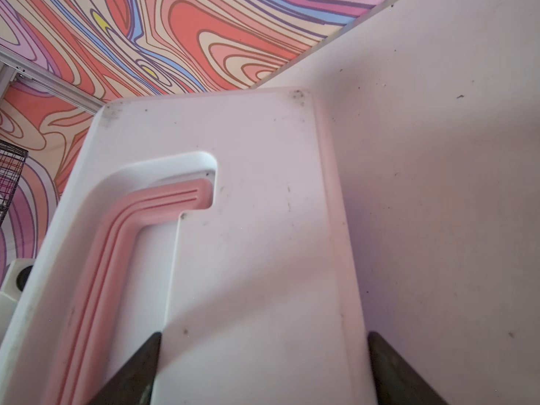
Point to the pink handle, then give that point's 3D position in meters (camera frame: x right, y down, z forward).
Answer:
(122, 253), at (-0.071, 0.023, 0.115)

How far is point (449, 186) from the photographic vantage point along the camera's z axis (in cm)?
16.5

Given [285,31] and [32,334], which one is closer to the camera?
[32,334]

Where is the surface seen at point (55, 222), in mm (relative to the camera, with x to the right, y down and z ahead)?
(-97, 8, 108)

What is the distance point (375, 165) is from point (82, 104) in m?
0.774

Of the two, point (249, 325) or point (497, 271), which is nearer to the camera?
point (249, 325)

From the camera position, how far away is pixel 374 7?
0.966 ft

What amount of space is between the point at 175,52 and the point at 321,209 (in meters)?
0.478

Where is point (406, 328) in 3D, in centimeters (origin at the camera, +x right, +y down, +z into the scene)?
(8.5, 7.3, 15.6)

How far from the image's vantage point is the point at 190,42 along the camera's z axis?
0.418 metres

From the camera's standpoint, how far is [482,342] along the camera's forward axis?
0.429 ft

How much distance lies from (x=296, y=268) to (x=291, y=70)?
1.081 ft

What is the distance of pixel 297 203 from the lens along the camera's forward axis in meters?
0.098

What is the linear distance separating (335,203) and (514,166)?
0.125 metres

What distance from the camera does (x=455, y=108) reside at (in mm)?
179

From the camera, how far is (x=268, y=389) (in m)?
0.074

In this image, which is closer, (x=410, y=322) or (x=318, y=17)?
(x=410, y=322)

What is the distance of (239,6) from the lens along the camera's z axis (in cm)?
34.2
